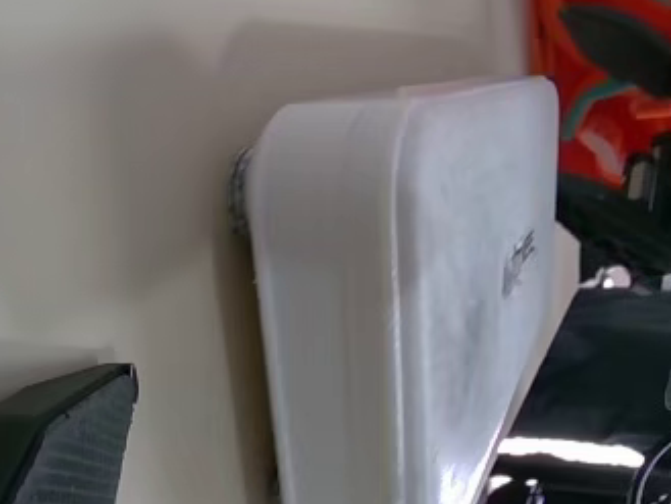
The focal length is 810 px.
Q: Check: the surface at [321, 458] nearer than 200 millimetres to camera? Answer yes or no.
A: Yes.
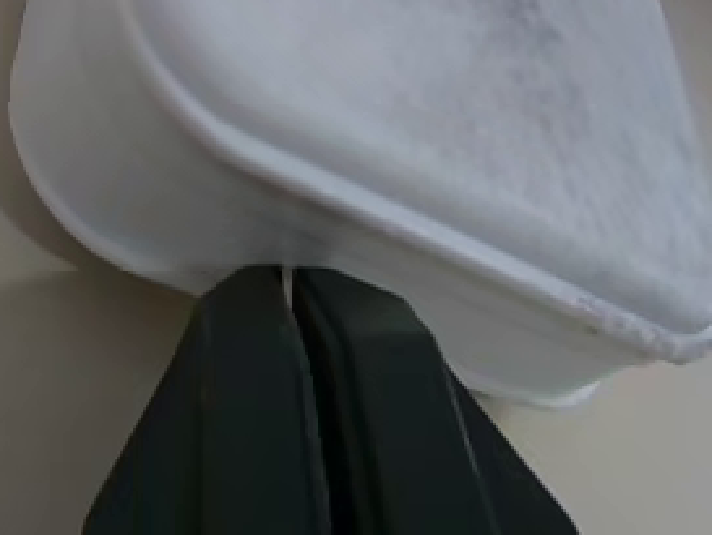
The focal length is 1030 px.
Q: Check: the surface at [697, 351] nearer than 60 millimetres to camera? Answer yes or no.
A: No.
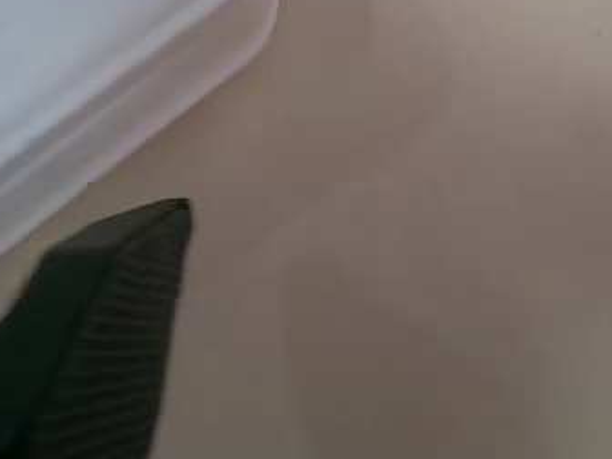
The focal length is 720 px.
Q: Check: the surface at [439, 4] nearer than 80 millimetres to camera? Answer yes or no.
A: No.
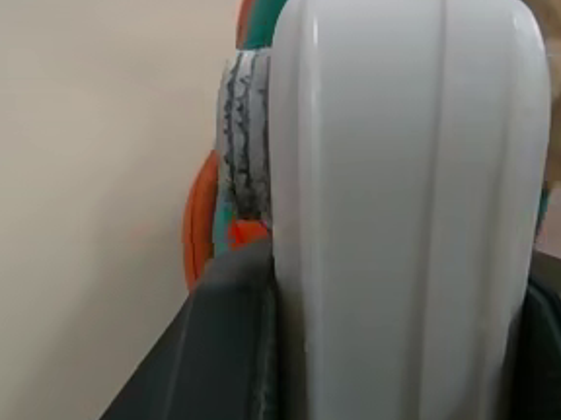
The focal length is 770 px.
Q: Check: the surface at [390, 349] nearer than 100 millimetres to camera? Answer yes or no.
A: Yes.
